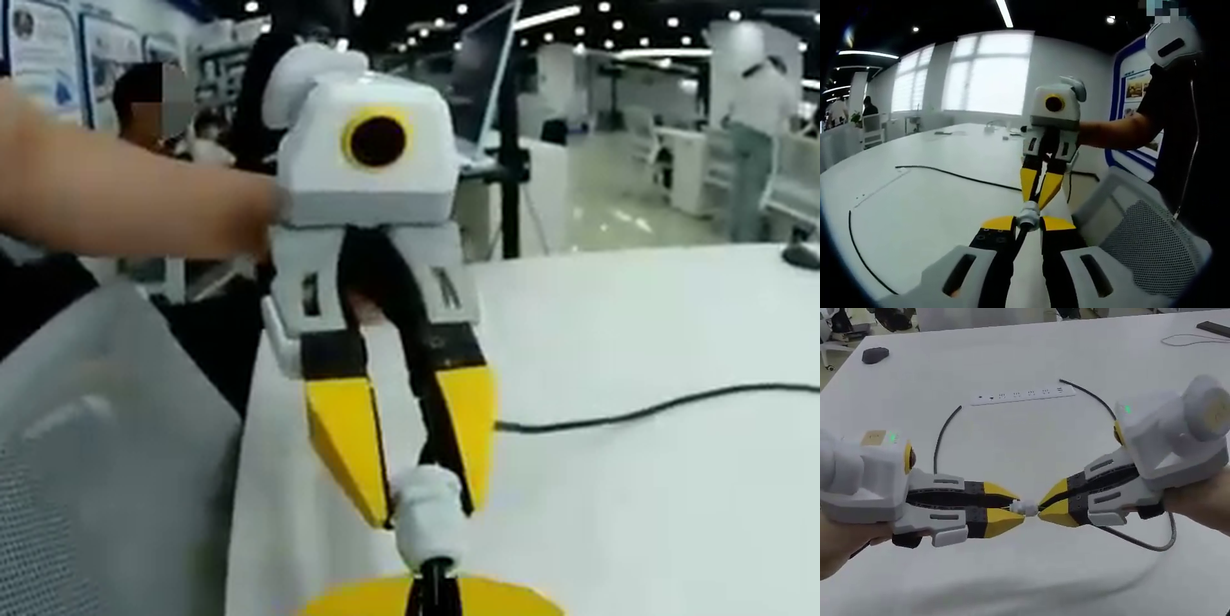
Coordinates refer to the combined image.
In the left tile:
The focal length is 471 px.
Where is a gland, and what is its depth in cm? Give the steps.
Pixel: (430, 512)
Edges: (391, 526), (461, 510)
Apparent size = sqrt((461 - 391)^2 + (526 - 510)^2) = 72 px
Actual size: about 2.0 cm
Distance from the camera = focal length * actual size / apparent size = 471 * 2.0 / 72 = 13.1 cm
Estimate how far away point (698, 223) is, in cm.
329.3
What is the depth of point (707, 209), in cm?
318.2
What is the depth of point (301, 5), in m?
1.177
